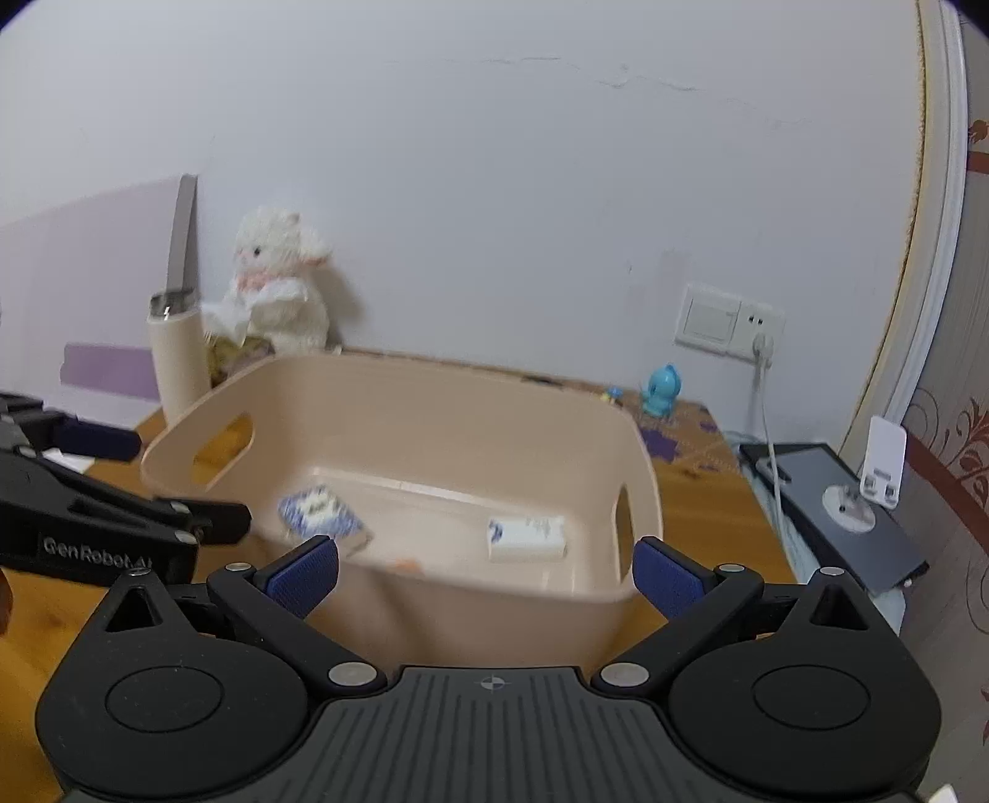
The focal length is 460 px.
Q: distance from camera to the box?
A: I'd estimate 33.8 centimetres.
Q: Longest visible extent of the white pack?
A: I'd put the white pack at 6.3 centimetres.
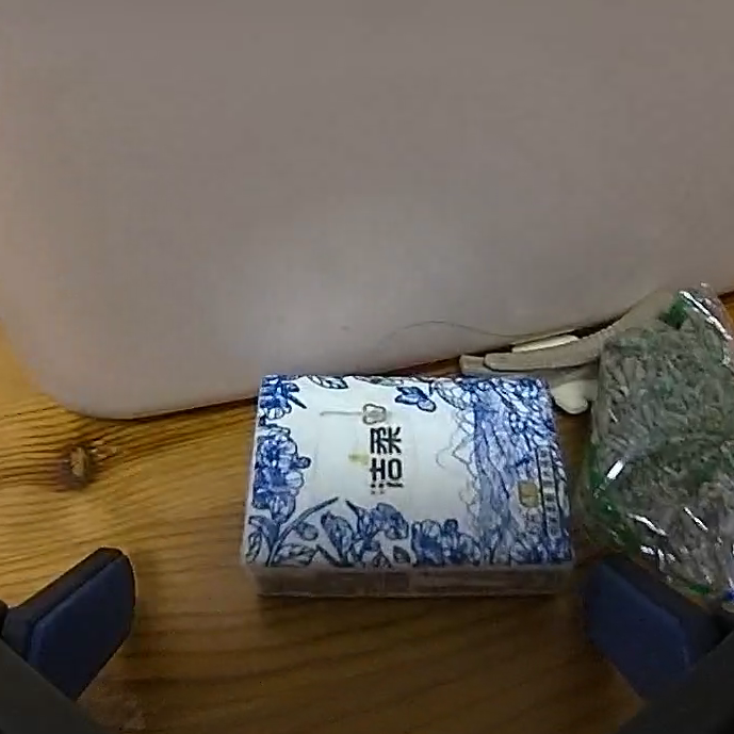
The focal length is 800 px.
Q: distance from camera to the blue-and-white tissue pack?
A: I'd estimate 15.6 centimetres.
